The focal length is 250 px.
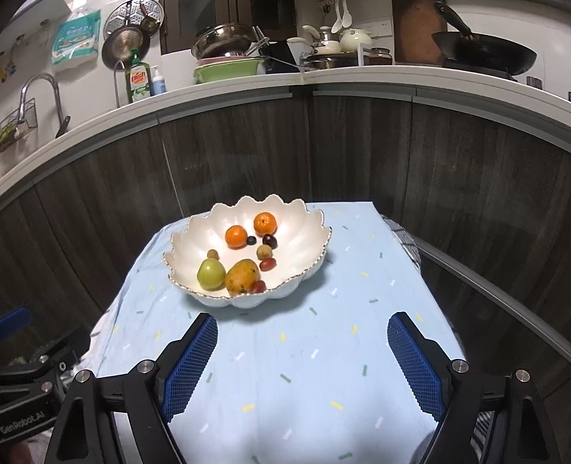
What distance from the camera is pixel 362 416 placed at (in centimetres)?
19.8

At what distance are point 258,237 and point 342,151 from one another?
1.167 ft

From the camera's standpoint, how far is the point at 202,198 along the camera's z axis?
26.93 inches

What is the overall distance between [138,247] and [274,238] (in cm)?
44.6

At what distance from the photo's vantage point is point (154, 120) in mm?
518

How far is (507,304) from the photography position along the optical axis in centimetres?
33.3

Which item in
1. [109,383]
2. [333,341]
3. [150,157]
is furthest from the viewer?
[150,157]

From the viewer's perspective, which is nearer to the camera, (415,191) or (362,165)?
(415,191)

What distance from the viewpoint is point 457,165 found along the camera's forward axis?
374mm

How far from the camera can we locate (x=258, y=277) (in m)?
0.383

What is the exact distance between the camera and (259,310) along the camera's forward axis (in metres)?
0.354

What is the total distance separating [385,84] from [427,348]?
0.545m

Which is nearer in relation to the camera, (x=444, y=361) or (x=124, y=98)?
(x=444, y=361)

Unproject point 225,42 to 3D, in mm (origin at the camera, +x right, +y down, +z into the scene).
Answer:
(-252, -755, 749)

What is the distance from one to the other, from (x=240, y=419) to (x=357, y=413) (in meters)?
0.128

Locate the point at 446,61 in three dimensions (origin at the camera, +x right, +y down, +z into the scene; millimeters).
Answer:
(415, -472, 438)

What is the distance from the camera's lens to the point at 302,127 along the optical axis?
745mm

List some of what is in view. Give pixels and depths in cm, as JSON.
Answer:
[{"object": "bowl", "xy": [298, 248], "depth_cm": 45.7}]
